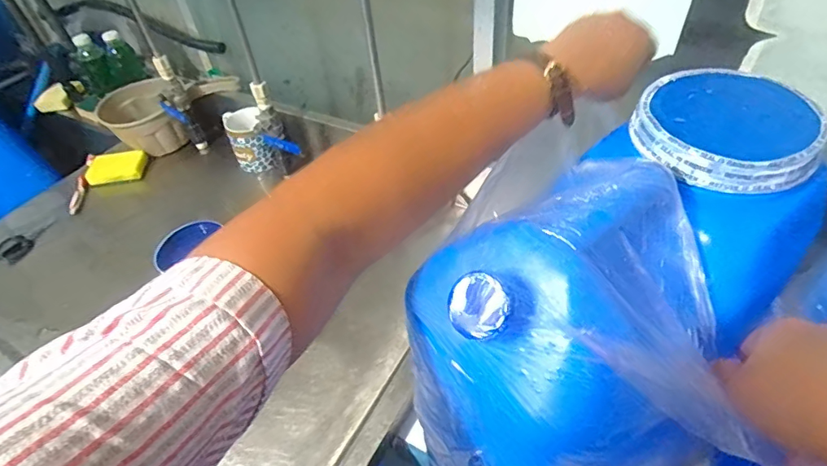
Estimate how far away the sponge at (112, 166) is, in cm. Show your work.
Edges: (85, 172), (147, 163)
True span ≈ 13.3 cm
Span in the image = √((147 − 85)² + (172 − 163)²) = 63 px
Focal length ≈ 480 px
Distance = focal length × true span ÷ span in the image = 480 × 13.3 ÷ 63 = 101.3 cm
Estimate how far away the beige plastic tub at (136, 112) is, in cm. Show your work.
Edges: (94, 115), (170, 88)
True span ≈ 17.4 cm
Span in the image = √((170 − 94)² + (115 − 88)²) = 81 px
Distance = focal length × true span ÷ span in the image = 480 × 17.4 ÷ 81 = 103.1 cm
